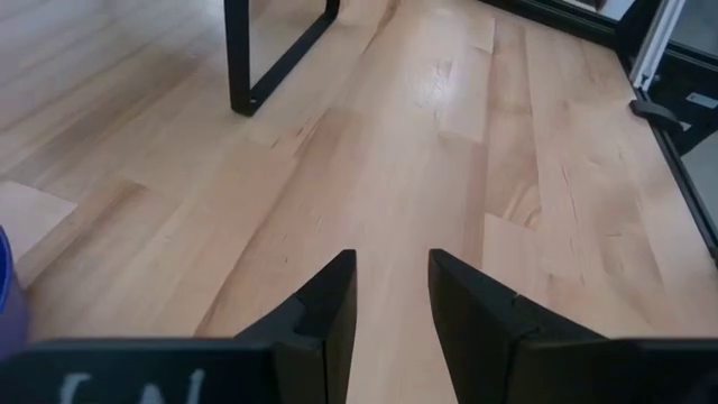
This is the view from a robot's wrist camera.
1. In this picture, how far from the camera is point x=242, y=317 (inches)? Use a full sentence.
Along the camera's viewing axis, point x=242, y=317 is 7.0 in out.
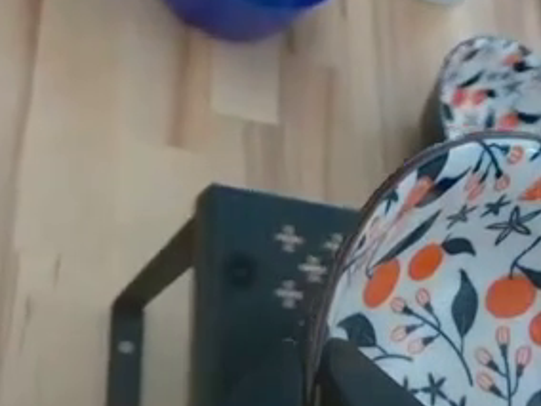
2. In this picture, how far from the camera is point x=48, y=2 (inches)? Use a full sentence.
Along the camera's viewing axis, point x=48, y=2 is 12.8 in out.
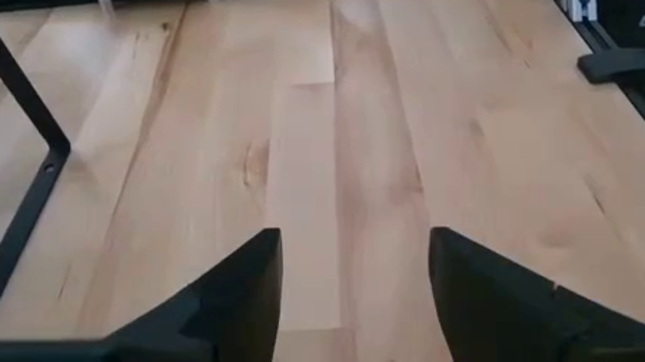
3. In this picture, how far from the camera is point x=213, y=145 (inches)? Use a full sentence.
Along the camera's viewing axis, point x=213, y=145 is 12.2 in out.
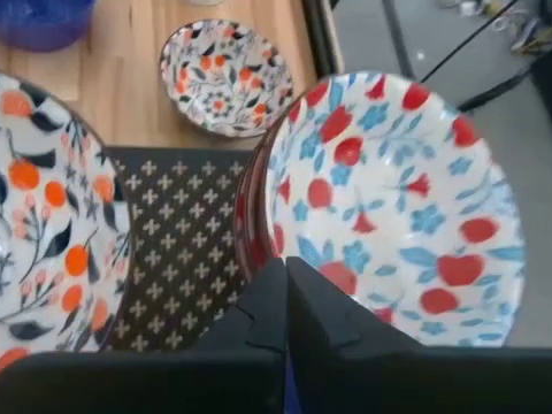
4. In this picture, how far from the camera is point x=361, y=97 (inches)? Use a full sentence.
Along the camera's viewing axis, point x=361, y=97 is 6.4 in out.
